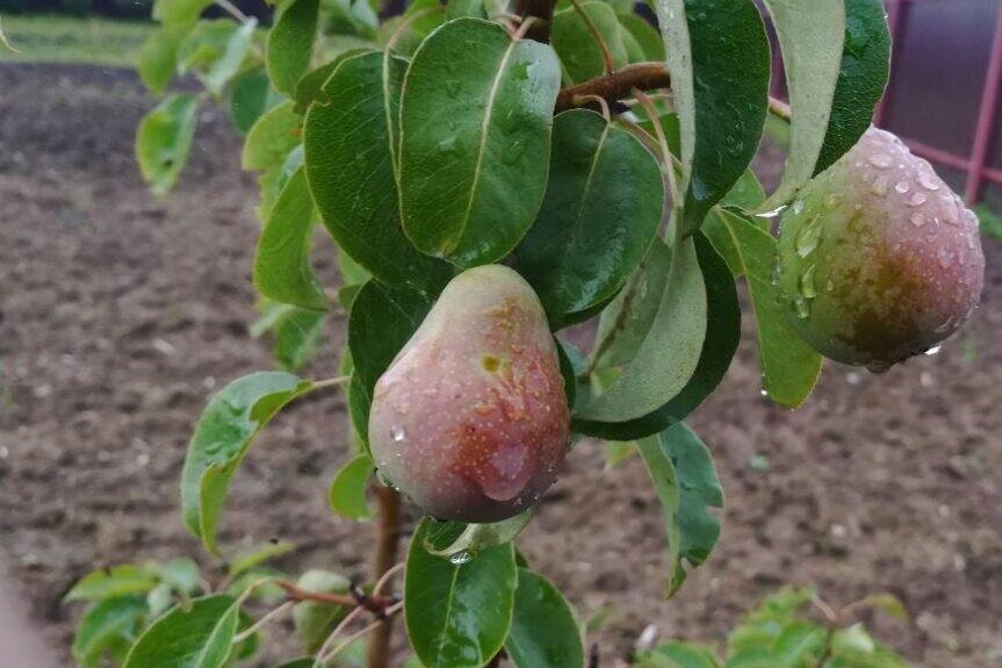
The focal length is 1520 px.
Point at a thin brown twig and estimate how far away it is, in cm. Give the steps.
Position in the image: (615, 84)
Edge pixels: (557, 99), (667, 70)
Size in pixels = sqrt((667 - 557)^2 + (99 - 70)^2) = 114 px
True size ≈ 4.0 cm
Distance = focal length * true size / size in pixels = 1520 * 4.0 / 114 = 53.3 cm
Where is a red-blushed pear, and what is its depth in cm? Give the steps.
Position in the image: (474, 403)
Edge pixels: (452, 517), (499, 265)
Size in pixels = sqrt((499 - 452)^2 + (517 - 265)^2) = 256 px
True size ≈ 7.7 cm
Distance = focal length * true size / size in pixels = 1520 * 7.7 / 256 = 45.7 cm
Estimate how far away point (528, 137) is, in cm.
48.1
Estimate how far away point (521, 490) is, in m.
0.454
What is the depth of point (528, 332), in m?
0.473
